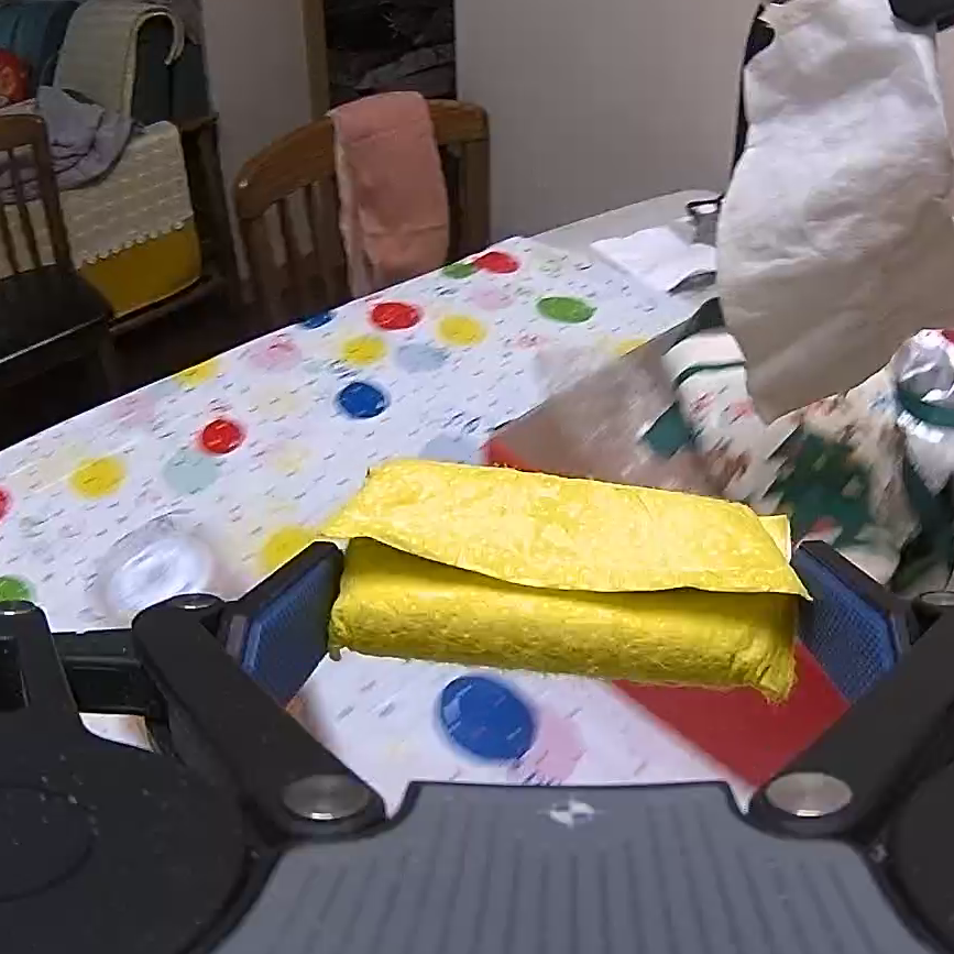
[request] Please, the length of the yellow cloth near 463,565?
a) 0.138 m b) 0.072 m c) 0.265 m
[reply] b)
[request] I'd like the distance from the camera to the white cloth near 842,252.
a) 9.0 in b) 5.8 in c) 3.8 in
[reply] a)
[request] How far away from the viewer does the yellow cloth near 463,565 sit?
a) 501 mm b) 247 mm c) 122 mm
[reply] c)
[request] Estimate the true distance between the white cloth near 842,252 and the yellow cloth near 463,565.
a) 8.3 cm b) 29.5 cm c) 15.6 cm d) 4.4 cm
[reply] c)
